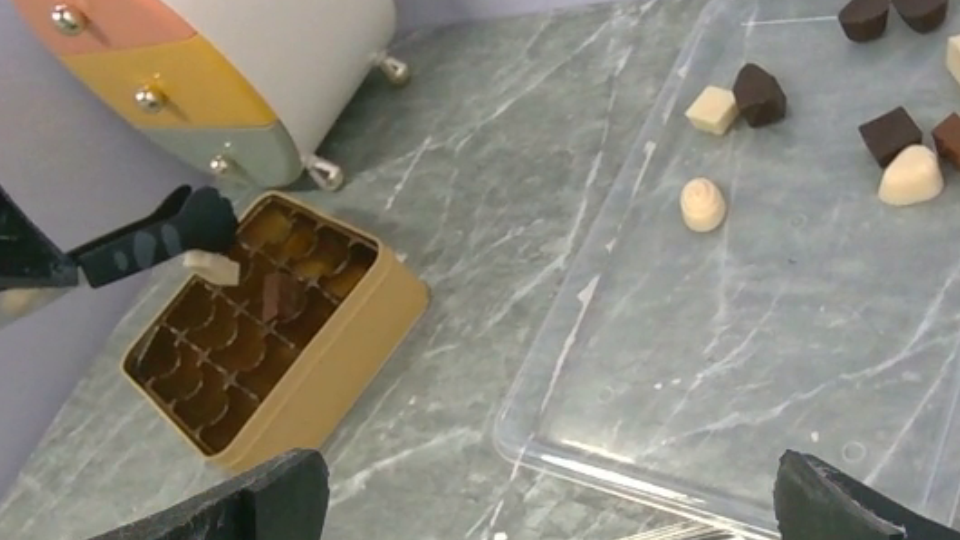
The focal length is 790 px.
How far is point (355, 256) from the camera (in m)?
0.552
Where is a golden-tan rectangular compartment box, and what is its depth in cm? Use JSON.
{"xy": [247, 376], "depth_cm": 53.2}
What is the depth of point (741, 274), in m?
0.456
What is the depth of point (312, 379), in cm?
51.1
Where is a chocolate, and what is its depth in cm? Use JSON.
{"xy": [888, 131], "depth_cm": 43.8}
